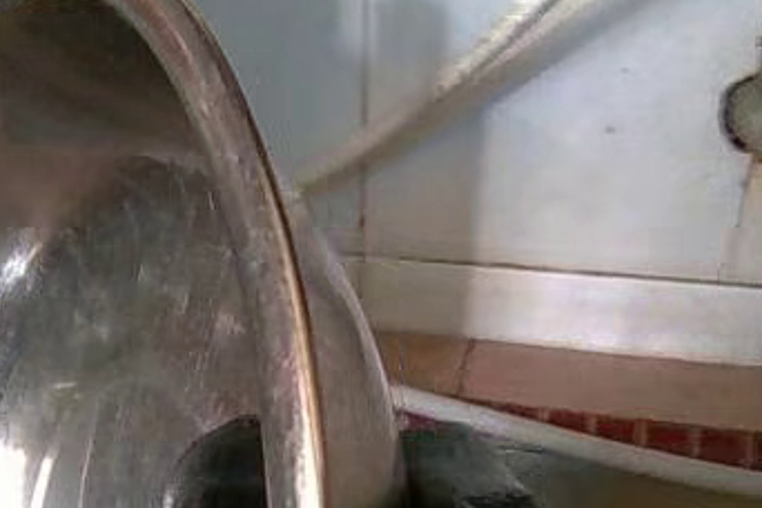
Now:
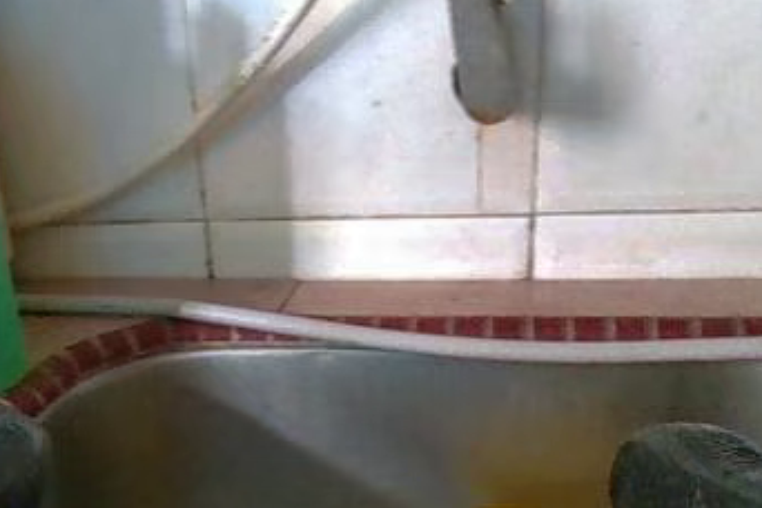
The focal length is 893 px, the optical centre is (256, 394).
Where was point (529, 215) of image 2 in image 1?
out of view
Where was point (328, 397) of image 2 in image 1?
out of view
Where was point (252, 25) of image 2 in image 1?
[459, 19]
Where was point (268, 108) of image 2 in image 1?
[463, 123]
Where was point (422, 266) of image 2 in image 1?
[637, 338]
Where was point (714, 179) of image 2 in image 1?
out of view
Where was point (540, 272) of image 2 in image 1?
out of view
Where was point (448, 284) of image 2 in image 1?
[672, 366]
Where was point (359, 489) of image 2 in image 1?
out of view
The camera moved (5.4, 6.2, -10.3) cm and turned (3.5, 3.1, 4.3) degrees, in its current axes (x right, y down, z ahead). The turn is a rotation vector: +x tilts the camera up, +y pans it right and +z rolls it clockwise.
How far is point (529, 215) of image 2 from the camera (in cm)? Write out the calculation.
In image 1: out of view, so can't triangulate
Depth ≈ 49.8 cm
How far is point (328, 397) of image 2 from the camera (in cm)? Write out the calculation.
In image 1: out of view, so can't triangulate
Depth ≈ 46.6 cm
